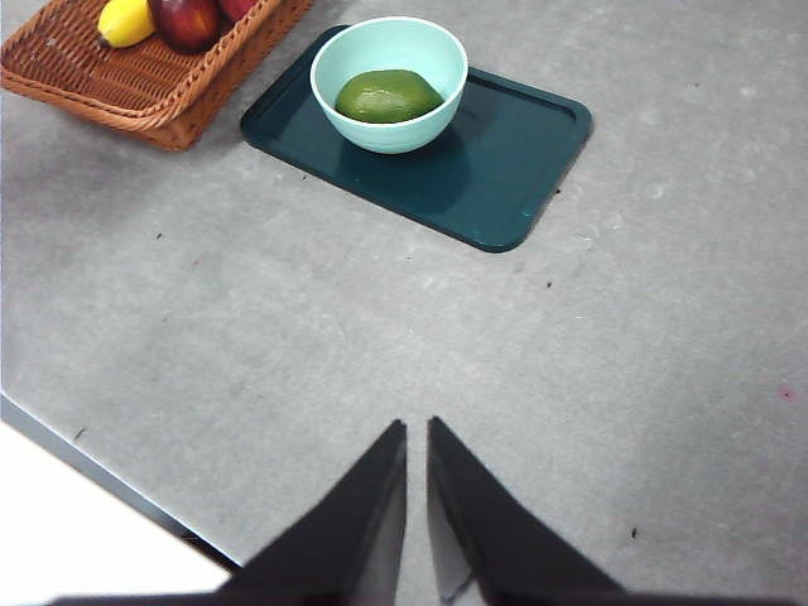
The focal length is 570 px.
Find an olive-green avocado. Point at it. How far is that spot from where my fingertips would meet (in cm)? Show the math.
Where the fingertips would meet: at (418, 437), depth ≈ 12.3 cm
Olive-green avocado: at (388, 95), depth ≈ 42.9 cm
Ahead = object depth − fingertip depth = 42.9 − 12.3 = 30.6 cm
Right of the fingertips ≈ -2.1 cm
Down from the fingertips ≈ -18.5 cm
Total distance = √(ahead² + right² + down²) = √(30.6² + (-2.1)² + (-18.5)²) = 35.8 cm
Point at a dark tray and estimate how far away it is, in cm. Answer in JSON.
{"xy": [505, 166], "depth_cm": 46.0}
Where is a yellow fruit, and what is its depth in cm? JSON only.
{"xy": [124, 20], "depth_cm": 51.8}
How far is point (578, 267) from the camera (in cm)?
41.4
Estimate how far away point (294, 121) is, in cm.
49.9
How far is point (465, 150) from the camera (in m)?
0.472
